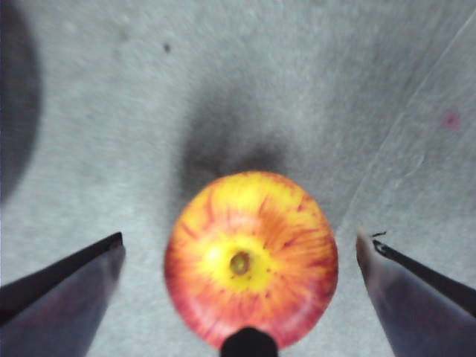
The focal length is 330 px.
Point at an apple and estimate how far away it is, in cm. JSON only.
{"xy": [250, 260], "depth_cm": 12.2}
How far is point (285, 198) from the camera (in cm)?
12.4
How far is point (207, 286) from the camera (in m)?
0.122
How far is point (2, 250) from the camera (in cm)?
18.2
